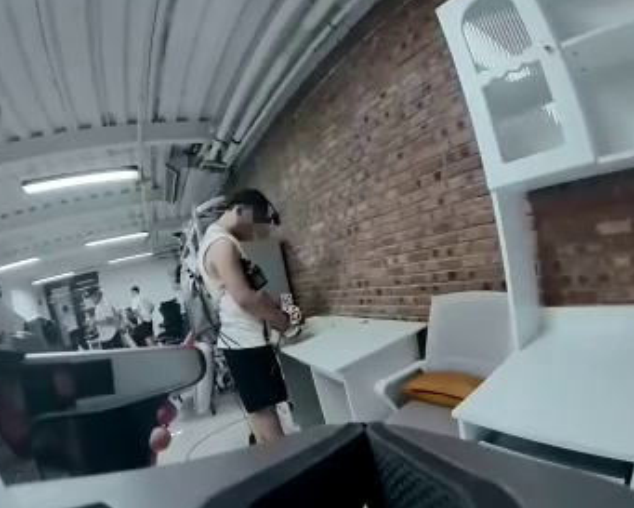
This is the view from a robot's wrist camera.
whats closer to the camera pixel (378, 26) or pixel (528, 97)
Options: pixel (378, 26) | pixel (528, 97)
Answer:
pixel (528, 97)
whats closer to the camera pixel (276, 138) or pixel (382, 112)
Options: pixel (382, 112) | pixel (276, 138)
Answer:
pixel (382, 112)
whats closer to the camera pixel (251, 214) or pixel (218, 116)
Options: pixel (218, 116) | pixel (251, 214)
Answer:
pixel (251, 214)
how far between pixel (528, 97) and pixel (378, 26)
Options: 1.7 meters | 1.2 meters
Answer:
1.2 meters
